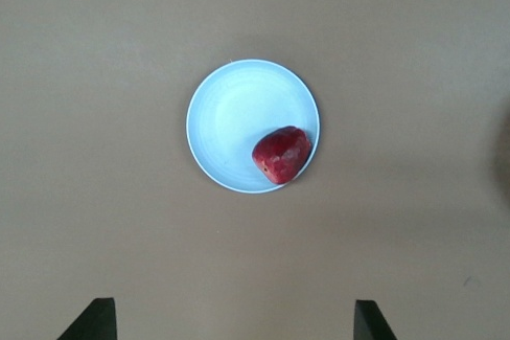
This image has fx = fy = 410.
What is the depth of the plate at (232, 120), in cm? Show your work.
Real size ≈ 20.0 cm
Edge pixels: (252, 60), (252, 193)
Size in pixels = 193 - 60 = 133 px
Depth = focal length * real size / size in pixels = 410 * 20.0 / 133 = 61.7 cm
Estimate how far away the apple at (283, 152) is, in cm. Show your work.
Real size ≈ 8.5 cm
Edge pixels: (263, 173), (304, 132)
Size in pixels = sqrt((304 - 263)^2 + (173 - 132)^2) = 58 px
Depth = focal length * real size / size in pixels = 410 * 8.5 / 58 = 60.1 cm
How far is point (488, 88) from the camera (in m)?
0.604
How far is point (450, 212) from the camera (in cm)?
64.1
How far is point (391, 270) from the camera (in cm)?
66.2
